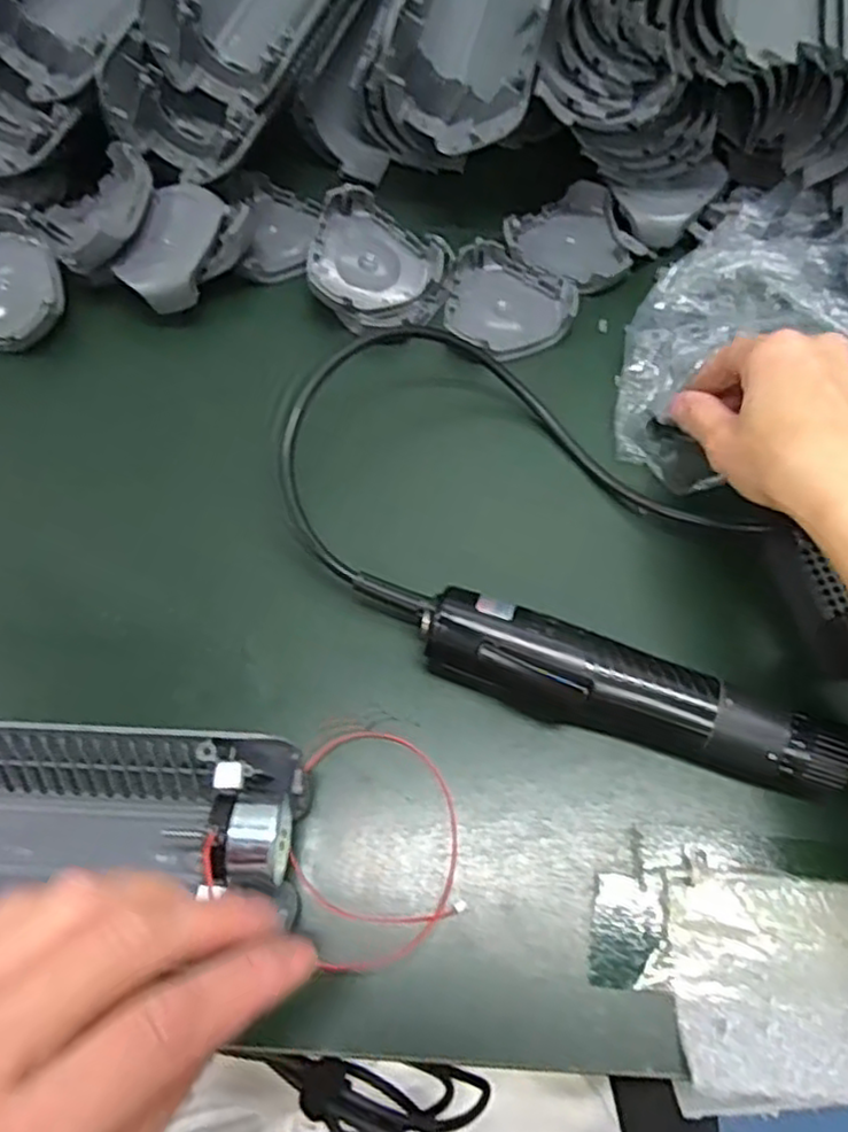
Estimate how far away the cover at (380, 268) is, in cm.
46.3
